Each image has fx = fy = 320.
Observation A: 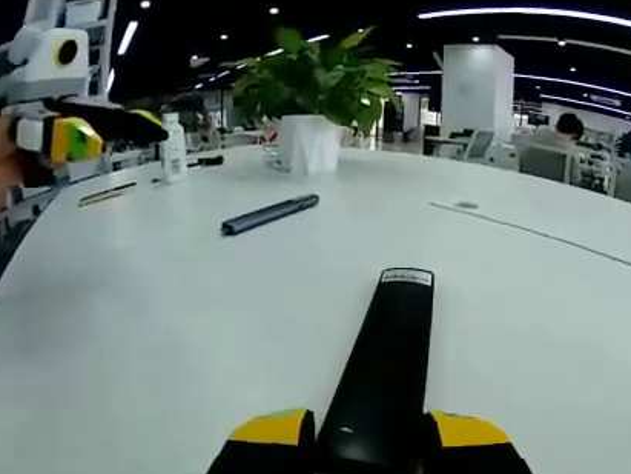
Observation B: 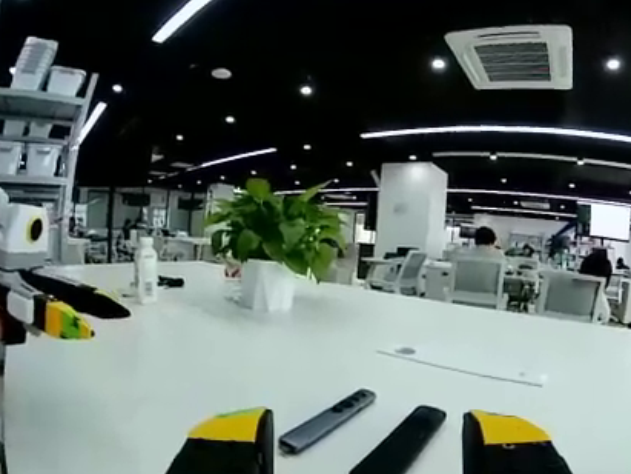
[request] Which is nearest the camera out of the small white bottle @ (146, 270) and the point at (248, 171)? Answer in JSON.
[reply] {"result": "small white bottle @ (146, 270)"}
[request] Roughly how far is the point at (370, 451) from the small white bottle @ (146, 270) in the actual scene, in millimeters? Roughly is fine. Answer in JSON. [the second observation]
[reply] {"result_mm": 700}
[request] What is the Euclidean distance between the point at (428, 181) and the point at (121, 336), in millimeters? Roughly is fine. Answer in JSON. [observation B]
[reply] {"result_mm": 5382}
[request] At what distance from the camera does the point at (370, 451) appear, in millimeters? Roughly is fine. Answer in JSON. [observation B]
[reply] {"result_mm": 234}
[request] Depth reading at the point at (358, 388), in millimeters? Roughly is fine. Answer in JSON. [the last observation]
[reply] {"result_mm": 388}
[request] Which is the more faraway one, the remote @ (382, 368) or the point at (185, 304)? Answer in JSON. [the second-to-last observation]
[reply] {"result": "point at (185, 304)"}
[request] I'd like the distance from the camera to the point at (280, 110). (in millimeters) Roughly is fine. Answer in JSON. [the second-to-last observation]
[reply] {"result_mm": 628}
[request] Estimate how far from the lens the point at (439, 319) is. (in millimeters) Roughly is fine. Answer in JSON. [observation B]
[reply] {"result_mm": 799}
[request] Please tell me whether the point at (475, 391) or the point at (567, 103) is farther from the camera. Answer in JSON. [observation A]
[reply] {"result": "point at (567, 103)"}
